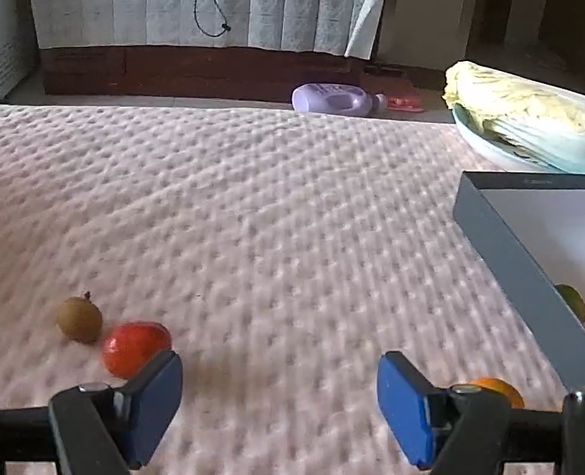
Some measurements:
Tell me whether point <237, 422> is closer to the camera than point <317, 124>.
Yep.

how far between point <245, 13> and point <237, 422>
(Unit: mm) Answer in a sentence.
It's about 1630 millimeters.

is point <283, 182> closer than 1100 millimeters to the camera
Yep.

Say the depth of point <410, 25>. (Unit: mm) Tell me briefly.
About 2067 millimeters from the camera.

